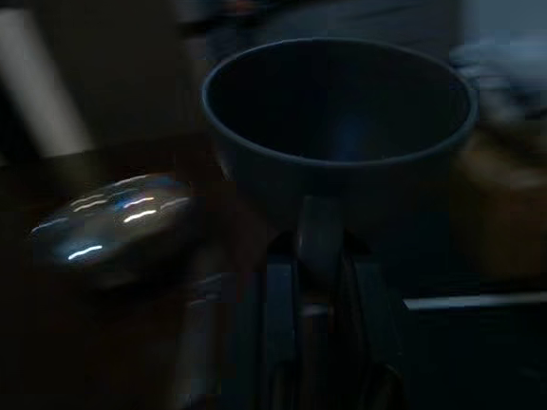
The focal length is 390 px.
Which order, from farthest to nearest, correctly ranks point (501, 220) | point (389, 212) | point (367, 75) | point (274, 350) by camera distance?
point (501, 220)
point (367, 75)
point (389, 212)
point (274, 350)

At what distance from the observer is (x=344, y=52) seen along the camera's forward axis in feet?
0.494

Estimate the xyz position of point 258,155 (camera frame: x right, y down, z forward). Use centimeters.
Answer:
(-0.4, -1.3, 9.8)

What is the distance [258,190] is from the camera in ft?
0.355

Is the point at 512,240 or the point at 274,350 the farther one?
the point at 512,240

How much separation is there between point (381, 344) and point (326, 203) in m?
0.038

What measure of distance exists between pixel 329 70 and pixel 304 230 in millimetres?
86

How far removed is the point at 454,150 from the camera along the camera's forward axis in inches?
4.09

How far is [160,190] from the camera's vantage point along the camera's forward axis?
443 millimetres

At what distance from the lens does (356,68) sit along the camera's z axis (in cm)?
15.3

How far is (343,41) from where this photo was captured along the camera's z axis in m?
0.148

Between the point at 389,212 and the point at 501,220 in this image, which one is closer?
the point at 389,212

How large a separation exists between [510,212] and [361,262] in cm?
96.0

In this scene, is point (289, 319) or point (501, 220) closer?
point (289, 319)

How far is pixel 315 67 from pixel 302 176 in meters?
0.078

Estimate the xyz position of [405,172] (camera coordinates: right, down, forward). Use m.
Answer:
(0.032, -0.008, 0.095)

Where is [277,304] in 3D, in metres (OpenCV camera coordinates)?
(0.001, 0.018, 0.071)

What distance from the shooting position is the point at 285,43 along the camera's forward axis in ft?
0.485

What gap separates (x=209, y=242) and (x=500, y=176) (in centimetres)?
77.1

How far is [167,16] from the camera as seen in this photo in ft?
3.200

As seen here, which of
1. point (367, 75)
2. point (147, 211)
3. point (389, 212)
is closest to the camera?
point (389, 212)

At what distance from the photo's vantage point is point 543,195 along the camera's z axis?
2.882 feet
